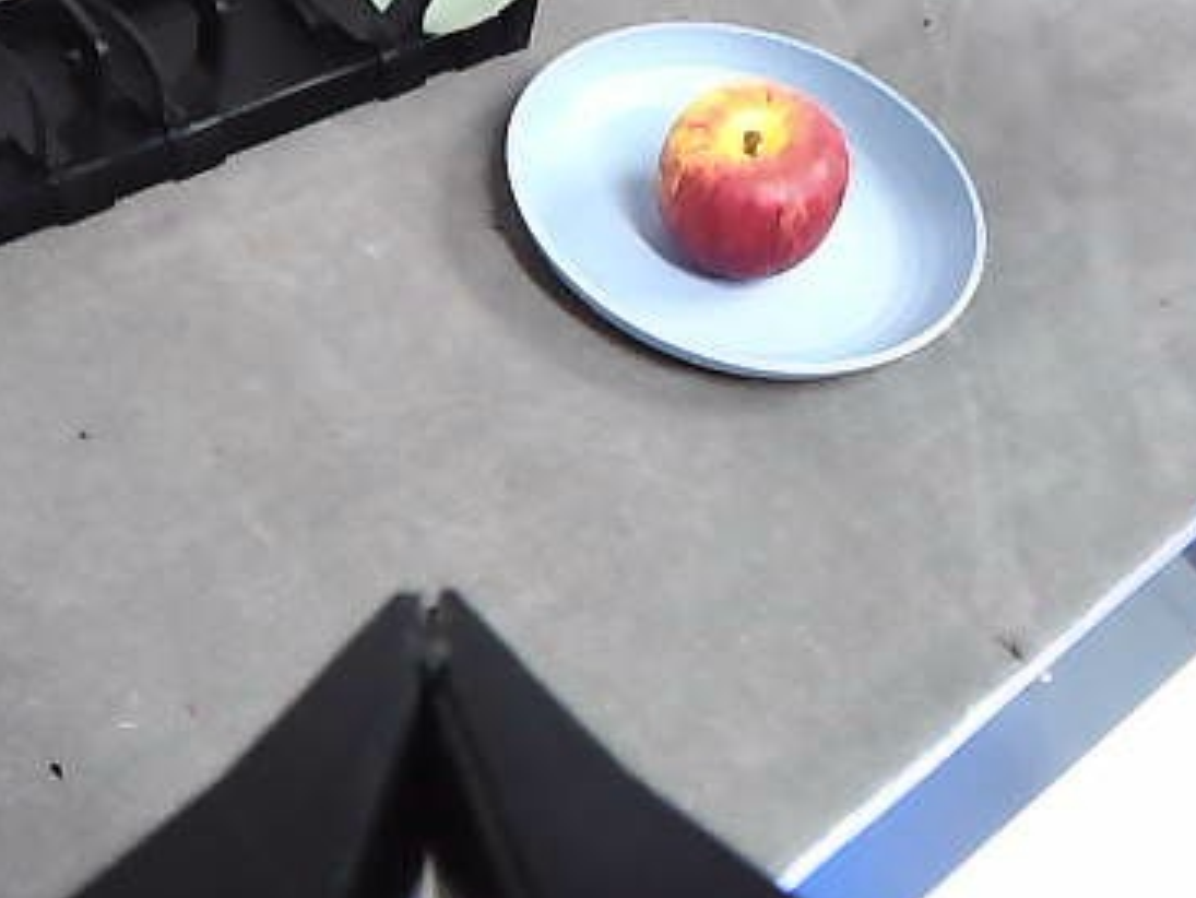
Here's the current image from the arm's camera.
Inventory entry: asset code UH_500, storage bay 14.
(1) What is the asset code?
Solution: UH_500
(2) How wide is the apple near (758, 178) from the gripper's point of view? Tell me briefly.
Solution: Roughly 7.3 cm.
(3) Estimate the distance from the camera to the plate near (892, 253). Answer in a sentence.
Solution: It's 62.0 cm away.
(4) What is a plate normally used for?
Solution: Serving or holding food.
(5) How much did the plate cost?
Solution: Can't tell from the photo.
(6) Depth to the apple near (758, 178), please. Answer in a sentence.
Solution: Its depth is about 57.0 cm.
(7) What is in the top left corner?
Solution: It is a black rack with curved dividers.
